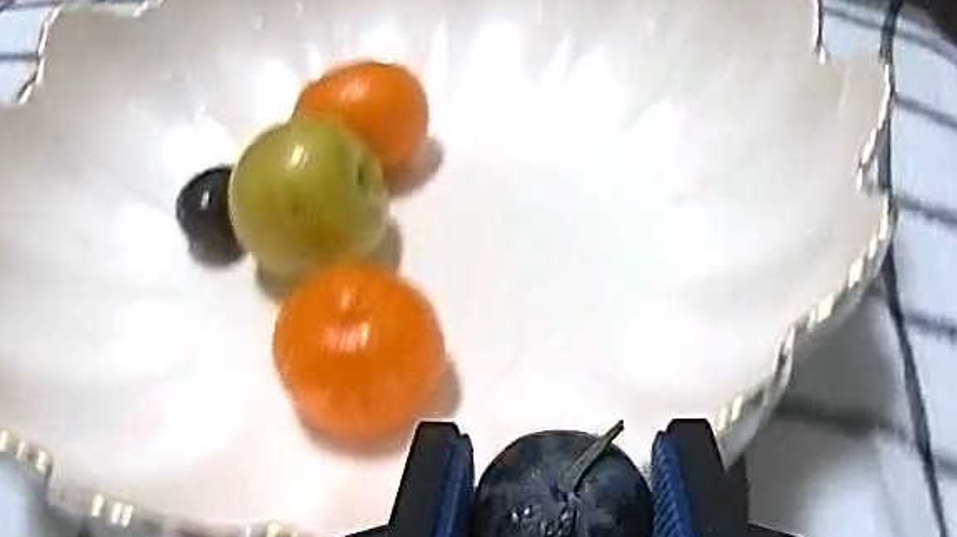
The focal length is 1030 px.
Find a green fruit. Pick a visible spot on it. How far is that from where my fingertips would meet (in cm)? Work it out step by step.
Where the fingertips would meet: at (568, 455), depth ≈ 12.9 cm
Green fruit: at (309, 194), depth ≈ 28.5 cm
Ahead = object depth − fingertip depth = 28.5 − 12.9 = 15.6 cm
Right of the fingertips ≈ -7.2 cm
Down from the fingertips ≈ -3.0 cm
Total distance = √(ahead² + right² + down²) = √(15.6² + (-7.2)² + (-3.0)²) = 17.4 cm
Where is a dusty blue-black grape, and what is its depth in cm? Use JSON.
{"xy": [549, 534], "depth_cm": 11.1}
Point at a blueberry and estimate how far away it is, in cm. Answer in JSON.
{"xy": [207, 202], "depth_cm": 31.2}
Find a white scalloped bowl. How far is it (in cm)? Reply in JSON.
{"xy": [651, 202], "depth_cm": 32.9}
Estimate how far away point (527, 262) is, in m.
0.316
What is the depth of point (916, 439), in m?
0.251
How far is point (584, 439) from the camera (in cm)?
12.3
